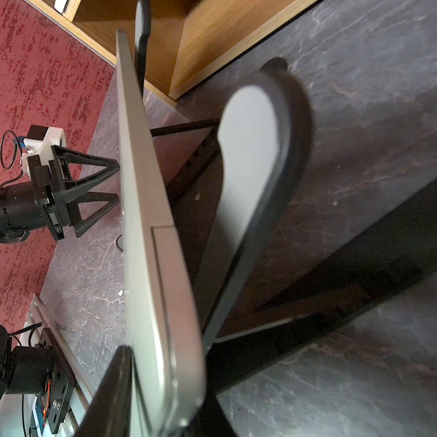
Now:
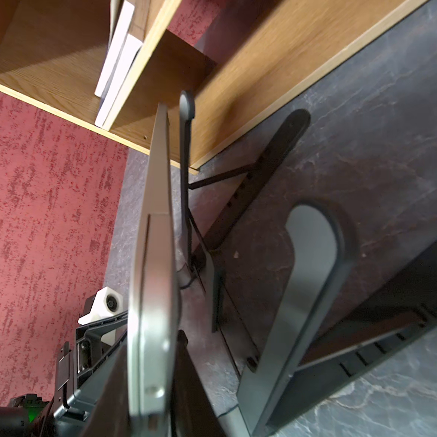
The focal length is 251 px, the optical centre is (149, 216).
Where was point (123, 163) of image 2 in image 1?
[103, 95]
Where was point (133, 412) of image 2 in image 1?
moved
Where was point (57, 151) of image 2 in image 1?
[27, 64]
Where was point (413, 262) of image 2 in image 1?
[390, 214]
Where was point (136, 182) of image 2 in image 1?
[112, 116]
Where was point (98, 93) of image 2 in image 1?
out of view
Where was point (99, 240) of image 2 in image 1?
hidden
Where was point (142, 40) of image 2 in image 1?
out of view
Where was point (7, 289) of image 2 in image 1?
out of view
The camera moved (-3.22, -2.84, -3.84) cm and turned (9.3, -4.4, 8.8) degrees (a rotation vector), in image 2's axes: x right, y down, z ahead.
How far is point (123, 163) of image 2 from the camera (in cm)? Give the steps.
In image 1: (103, 95)
Lens distortion: small, but non-square pixels can throw off triangulation
Depth by eye ~ 92.2 cm
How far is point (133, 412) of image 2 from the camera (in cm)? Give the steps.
In image 1: it moved, so can't triangulate
Depth by eye ~ 5.9 cm
